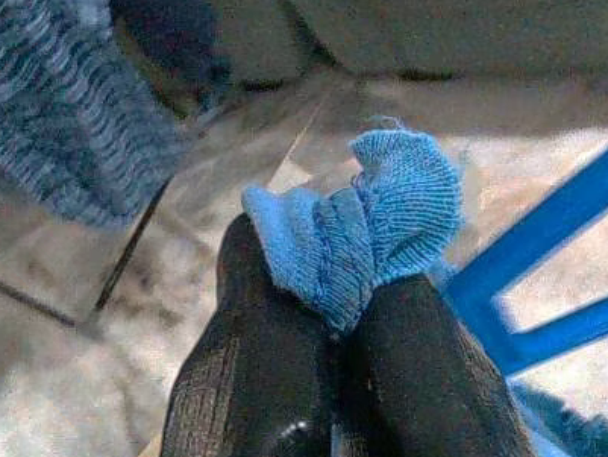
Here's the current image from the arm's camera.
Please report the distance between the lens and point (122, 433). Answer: I'd estimate 104.4 centimeters.
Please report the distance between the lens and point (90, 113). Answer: I'd estimate 71.8 centimeters.
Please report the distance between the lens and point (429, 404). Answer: I'd estimate 6.1 centimeters.
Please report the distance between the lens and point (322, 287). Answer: I'd estimate 7.1 centimeters.
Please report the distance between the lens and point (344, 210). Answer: I'd estimate 7.7 centimeters.
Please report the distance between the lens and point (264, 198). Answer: I'd estimate 8.2 centimeters.
